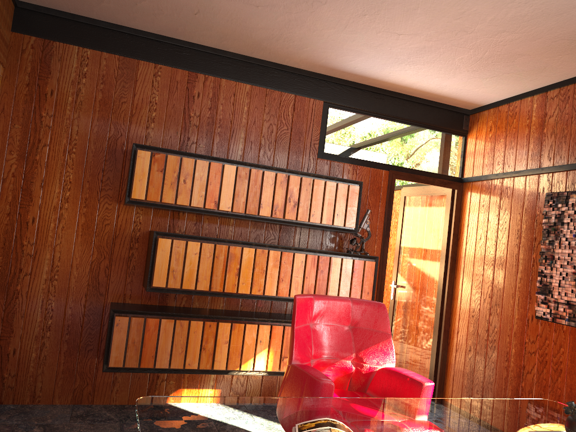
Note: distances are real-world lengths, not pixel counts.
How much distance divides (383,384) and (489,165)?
2.31 m

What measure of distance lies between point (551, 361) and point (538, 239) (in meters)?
0.83

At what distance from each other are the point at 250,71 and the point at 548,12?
1999mm

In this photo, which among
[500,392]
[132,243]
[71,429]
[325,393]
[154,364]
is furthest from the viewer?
[500,392]

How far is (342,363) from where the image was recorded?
274 cm

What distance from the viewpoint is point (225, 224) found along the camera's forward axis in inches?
144

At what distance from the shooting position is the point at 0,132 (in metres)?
3.19

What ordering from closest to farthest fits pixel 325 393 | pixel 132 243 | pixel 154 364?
1. pixel 325 393
2. pixel 154 364
3. pixel 132 243

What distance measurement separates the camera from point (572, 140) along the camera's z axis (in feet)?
11.1

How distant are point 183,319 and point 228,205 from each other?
81 centimetres

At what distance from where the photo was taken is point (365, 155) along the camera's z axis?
161 inches

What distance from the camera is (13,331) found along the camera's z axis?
126 inches

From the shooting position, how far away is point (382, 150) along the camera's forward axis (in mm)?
4146

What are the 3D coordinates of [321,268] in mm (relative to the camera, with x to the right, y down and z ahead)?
(240, 373, 3577)

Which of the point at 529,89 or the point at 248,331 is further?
the point at 529,89

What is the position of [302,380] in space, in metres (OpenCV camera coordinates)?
(0.07, 0.75, 2.28)

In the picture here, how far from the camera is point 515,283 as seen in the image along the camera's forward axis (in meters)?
3.69

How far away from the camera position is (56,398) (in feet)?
10.7

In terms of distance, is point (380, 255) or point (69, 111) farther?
point (380, 255)

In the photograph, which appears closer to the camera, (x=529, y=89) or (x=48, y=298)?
(x=48, y=298)

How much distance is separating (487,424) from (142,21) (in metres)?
3.06

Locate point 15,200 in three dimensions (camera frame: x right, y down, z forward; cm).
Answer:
(-175, -10, 321)

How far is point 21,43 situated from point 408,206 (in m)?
3.50
